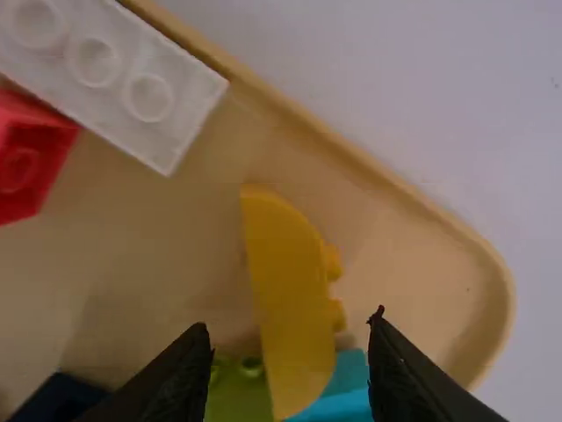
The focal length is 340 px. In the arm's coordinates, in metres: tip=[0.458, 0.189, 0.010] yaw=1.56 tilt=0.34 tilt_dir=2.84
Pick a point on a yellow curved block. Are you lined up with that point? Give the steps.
Yellow curved block: pixel (290, 263)
Where the gripper would land: (290, 338)
Error right in the picture ≈ 0.000 m
Error up in the picture ≈ 0.022 m
Picture right, in the arm's axes = (cos(yaw), sin(yaw)) = (cos(1.56), sin(1.56)) = (0.011, 1.000)
Picture up, in the arm's axes = (-sin(yaw), cos(yaw)) = (-1.000, 0.011)
Move = error right × picture right + error up × picture up = 0.000 × (0.011, 1.000) + 0.022 × (-1.000, 0.011) = (-0.022, 0.000) m
New position = tip + move = (0.458, 0.189) + (-0.022, 0.000) = (0.436, 0.189) m
Length of the move = √((-0.022)² + 0.000²) = 0.022 m
Lined up (within 0.02 m)? 0.022 ≥ 0.02, so no
